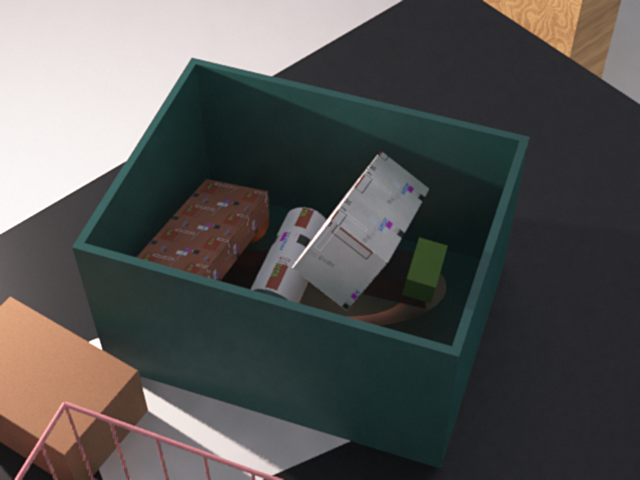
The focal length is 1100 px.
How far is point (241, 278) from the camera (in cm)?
134.0
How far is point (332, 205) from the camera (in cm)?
138.5
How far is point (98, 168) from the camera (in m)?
2.425
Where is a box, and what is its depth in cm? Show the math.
Pixel: (362, 231)
Endpoints: (335, 209), (392, 252)
Apparent span = √((392 − 335)² + (252 − 209)²) = 71 px
Real span ≈ 7.0 cm
Distance = focal length × real span / apparent span = 1100 × 7.0 / 71 = 108.5 cm
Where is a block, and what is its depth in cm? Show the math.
Pixel: (425, 270)
Endpoints: (417, 298), (433, 242)
Apparent span = √((433 − 417)² + (298 − 242)²) = 58 px
Real span ≈ 6.4 cm
Distance = focal length × real span / apparent span = 1100 × 6.4 / 58 = 121.4 cm
